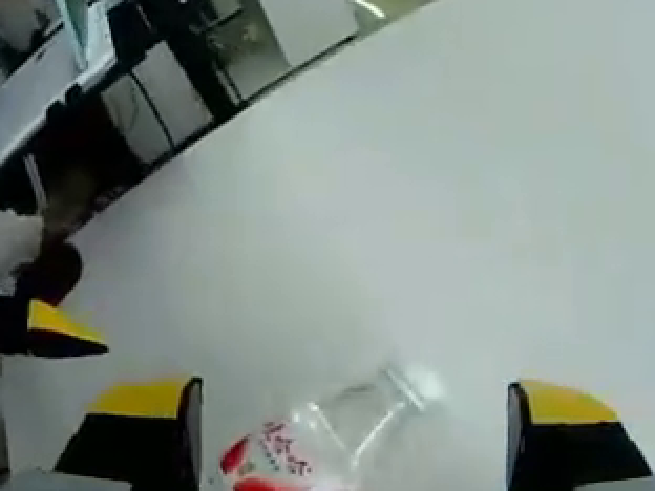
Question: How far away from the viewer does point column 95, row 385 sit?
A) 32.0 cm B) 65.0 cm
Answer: A) 32.0 cm

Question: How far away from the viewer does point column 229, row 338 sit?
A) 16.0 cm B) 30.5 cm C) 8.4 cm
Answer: B) 30.5 cm

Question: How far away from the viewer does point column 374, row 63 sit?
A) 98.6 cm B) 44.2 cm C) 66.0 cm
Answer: B) 44.2 cm

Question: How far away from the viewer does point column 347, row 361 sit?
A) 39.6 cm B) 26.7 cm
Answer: B) 26.7 cm

